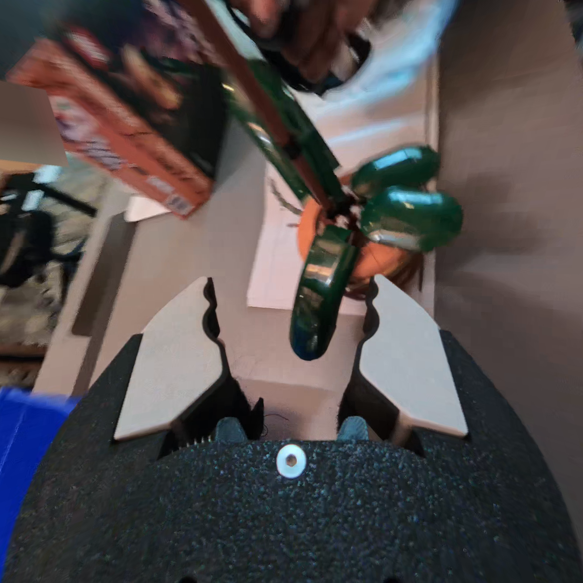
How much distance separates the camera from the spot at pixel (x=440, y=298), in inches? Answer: 7.2in
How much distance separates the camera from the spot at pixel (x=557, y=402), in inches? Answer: 5.4in
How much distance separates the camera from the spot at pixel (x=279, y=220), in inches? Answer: 11.1in
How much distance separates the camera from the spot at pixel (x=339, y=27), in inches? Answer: 6.3in
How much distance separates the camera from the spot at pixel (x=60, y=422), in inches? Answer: 11.8in
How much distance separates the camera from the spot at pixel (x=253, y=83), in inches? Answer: 3.1in
